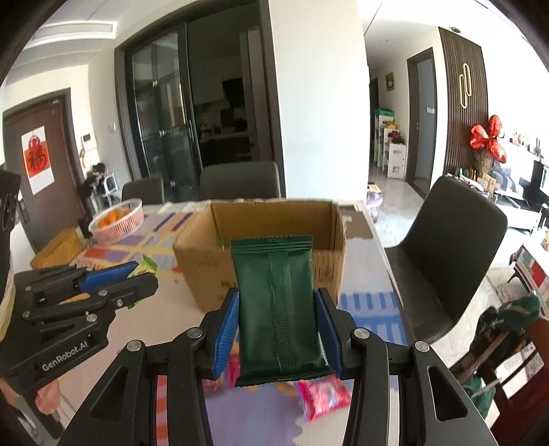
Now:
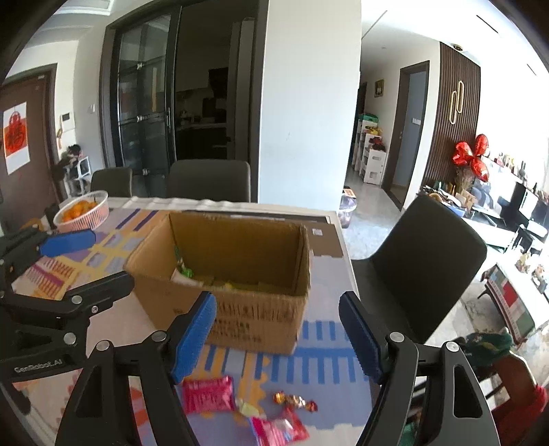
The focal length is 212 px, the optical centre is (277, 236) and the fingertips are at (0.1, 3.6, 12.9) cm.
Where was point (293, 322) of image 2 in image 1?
[333, 280]
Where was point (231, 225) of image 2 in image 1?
[270, 207]
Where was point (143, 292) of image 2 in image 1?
[192, 269]
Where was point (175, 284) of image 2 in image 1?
[225, 254]
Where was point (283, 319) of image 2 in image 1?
[325, 277]
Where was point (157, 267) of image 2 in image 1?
[204, 244]
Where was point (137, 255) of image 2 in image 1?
[184, 237]
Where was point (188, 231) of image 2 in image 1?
[230, 216]
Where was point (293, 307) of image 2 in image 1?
[333, 263]
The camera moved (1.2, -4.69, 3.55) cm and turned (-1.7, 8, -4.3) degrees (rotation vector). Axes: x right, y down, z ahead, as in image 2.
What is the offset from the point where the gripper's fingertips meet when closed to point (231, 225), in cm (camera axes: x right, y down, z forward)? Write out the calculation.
In image 1: (270, 207)
Lens distortion: small
Without the rotation = (270, 207) rotated by (1.7, -8, 4.3) degrees = (242, 199)
Disparity in y = 199 - 225 = -26 px
Pixels from centre = 199 - 236 = -37 px
Depth = (focal length * move down - pixels from centre * move ahead) / disparity = (212 * (-4.69) - (-37) * 3.55) / (-26) = (-994.28 - (-131.35)) / (-26) = -862.93 / (-26) = 33.2 cm
Right of the camera = (x - centre x) * depth / focal length = (231 - 277) * 33.2 / 212 = -7.2 cm
Down from the camera = (y - centre y) * depth / focal length = (225 - 236) * 33.2 / 212 = -1.7 cm
Offset = (right, down, depth) - fingertips = (-7.2, -1.7, 33.2) - (0.1, 3.6, 12.9) = (-7.3, -5.3, 20.3) cm
Between the fingers? no
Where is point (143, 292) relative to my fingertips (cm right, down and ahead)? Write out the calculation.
In image 1: (192, 269)
Lens distortion: too large to triangulate
Depth by eye: about 23.0 cm
Right of the camera: about -17.5 cm
Down from the camera: about 7.4 cm
Offset = (right, down, depth) - fingertips = (-17.5, 7.4, 23.0) - (0.1, 3.6, 12.9) = (-17.6, 3.8, 10.1) cm
Between the fingers? no
